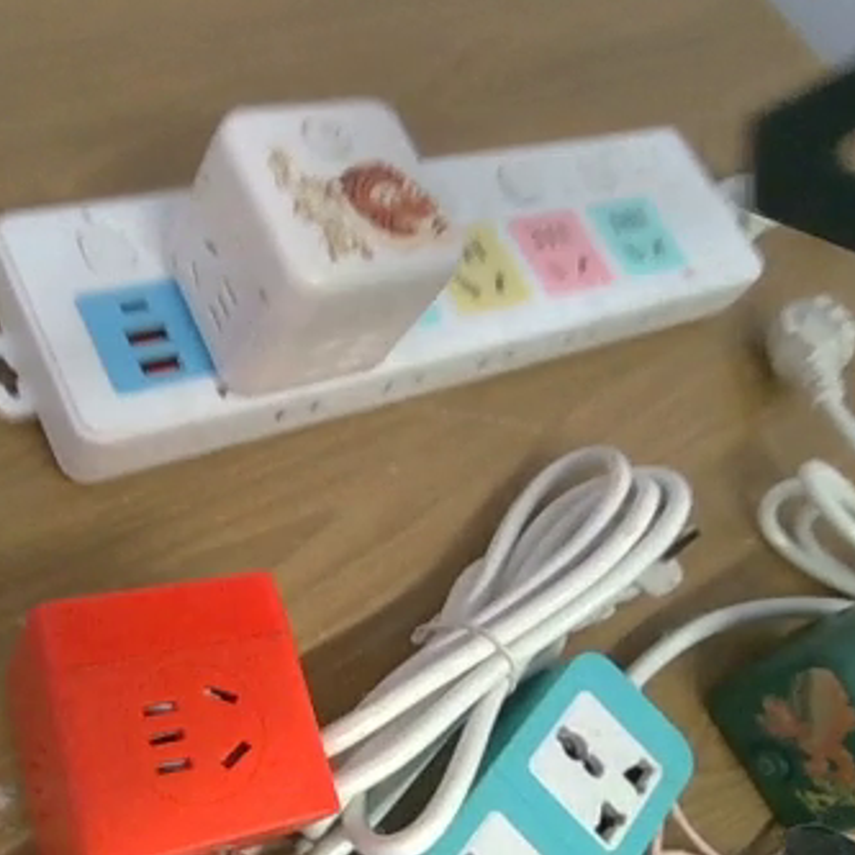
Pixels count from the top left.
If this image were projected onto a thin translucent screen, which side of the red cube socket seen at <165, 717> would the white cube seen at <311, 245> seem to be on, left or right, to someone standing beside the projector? right
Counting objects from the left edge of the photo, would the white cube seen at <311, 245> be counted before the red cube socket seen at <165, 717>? no
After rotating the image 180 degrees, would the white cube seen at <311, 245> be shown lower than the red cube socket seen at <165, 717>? yes
